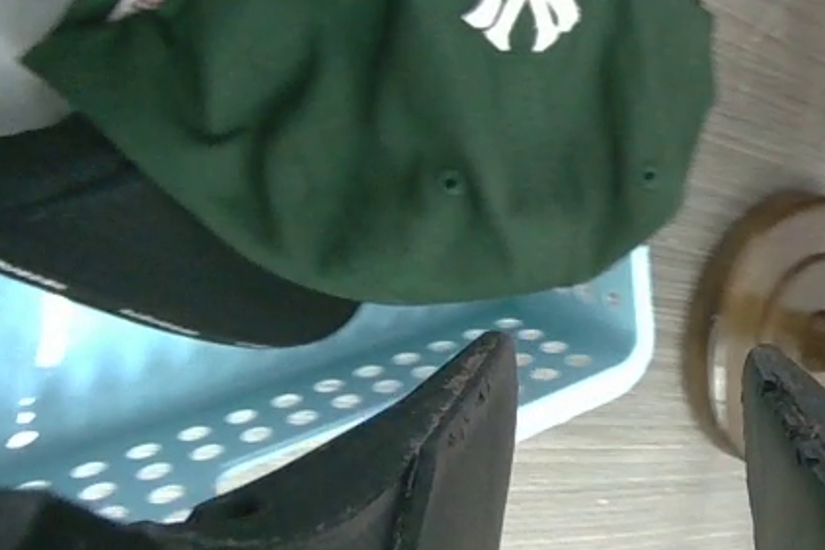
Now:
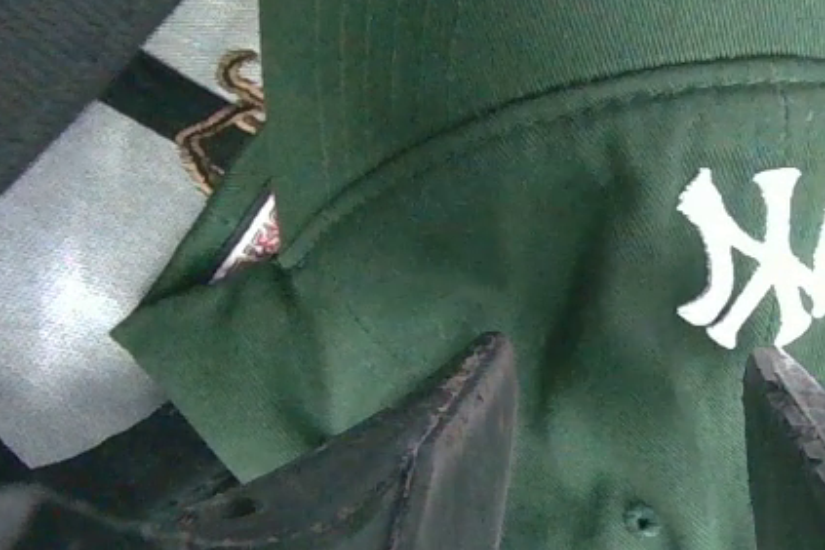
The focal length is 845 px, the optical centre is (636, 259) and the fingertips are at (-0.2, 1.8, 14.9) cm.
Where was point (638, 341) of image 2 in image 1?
[439, 37]
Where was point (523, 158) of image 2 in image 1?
out of view
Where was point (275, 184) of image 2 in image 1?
out of view
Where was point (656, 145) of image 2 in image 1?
out of view
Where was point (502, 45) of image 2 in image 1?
out of view
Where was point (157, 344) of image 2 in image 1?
[61, 65]
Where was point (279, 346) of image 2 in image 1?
[164, 66]
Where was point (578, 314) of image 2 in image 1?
[394, 18]
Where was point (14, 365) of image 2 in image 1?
out of view
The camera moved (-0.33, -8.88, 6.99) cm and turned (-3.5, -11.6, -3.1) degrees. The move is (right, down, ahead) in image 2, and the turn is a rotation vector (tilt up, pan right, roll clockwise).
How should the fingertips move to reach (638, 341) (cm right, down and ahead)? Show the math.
Match in image 1: (439, 37)
Lens distortion: small
Corrected for the turn = (439, 37) rotated by (3.5, 11.6, 3.1) degrees = (625, -19)
Parallax in y = -19 - 341 = -360 px
Pixels from centre = -19 - 259 = -278 px
Depth = (focal length * move down - pixels from centre * move ahead) / parallax = (845 * (-8.88) - (-278) * 6.99) / (-360) = (-7503.6 - (-1943.22)) / (-360) = -5560.38 / (-360) = 15.4 cm
Right of the camera = (x - centre x) * depth / focal length = (638 - 636) * 15.4 / 845 = 0.0 cm
Down from the camera = (y - centre y) * depth / focal length = (341 - 259) * 15.4 / 845 = 1.5 cm
From the fingertips = (right, down, depth) - fingertips = (0.0, 1.5, 15.4) - (-0.2, 1.8, 14.9) = (0.2, -0.3, 0.5) cm
Would closing now pinch that exact spot? maybe
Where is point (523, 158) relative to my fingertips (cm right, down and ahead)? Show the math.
Match in image 1: out of view, so can't triangulate
Depth ≈ 14.2 cm
Right of the camera = (x - centre x) * depth / focal length = (523 - 636) * 14.2 / 845 = -1.9 cm
Down from the camera = (y - centre y) * depth / focal length = (158 - 259) * 14.2 / 845 = -1.7 cm
From the fingertips = (right, down, depth) - fingertips = (-1.9, -1.7, 14.2) - (-0.2, 1.8, 14.9) = (-1.7, -3.5, -0.7) cm
Would closing now pinch that exact spot? no
